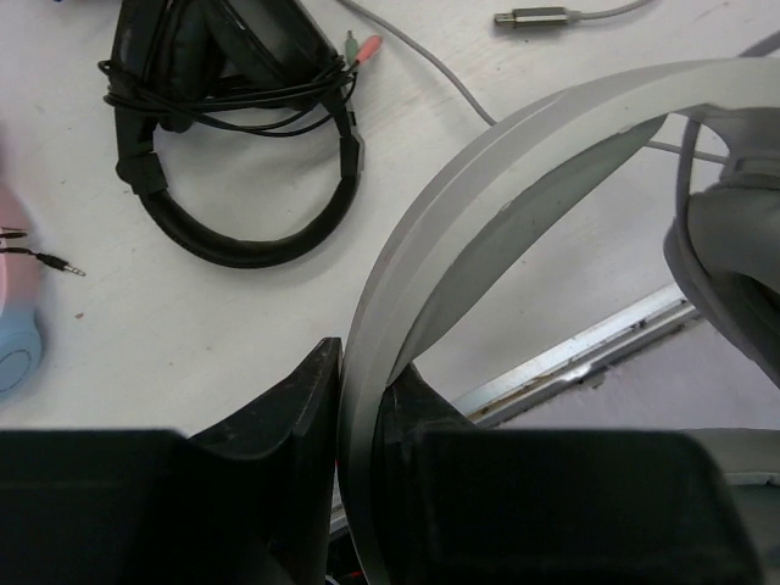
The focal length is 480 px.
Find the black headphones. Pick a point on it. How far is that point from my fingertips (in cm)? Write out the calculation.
Where the fingertips would meet: at (363, 351), depth ≈ 14.9 cm
Black headphones: at (174, 45), depth ≈ 25.7 cm
Forward = object depth - fingertip depth = 25.7 - 14.9 = 10.8 cm
Right of the fingertips ≈ -10.7 cm
Down from the fingertips ≈ -15.3 cm
Straight-line distance = √(forward² + right² + down²) = √(10.8² + (-10.7)² + (-15.3)²) = 21.6 cm
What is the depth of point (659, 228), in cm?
34.5
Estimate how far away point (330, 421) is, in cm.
11.2
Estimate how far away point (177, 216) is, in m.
0.33
